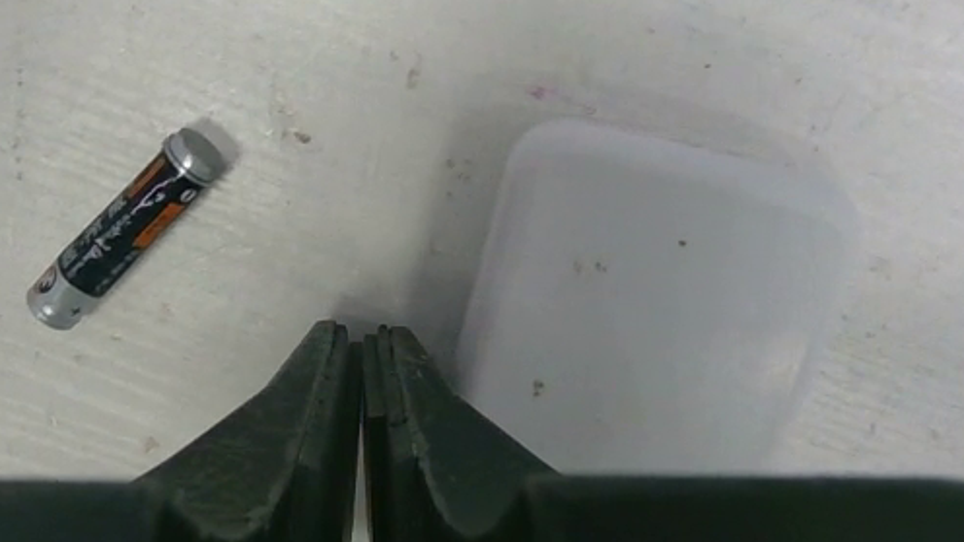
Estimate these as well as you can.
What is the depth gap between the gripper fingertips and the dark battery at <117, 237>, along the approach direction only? I'd say 0.8 cm.
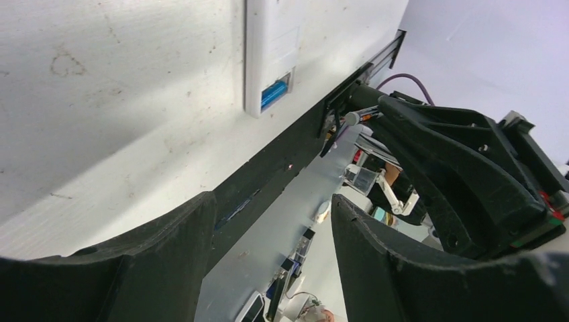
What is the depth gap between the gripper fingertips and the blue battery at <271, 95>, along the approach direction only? I'd say 12.0 cm.
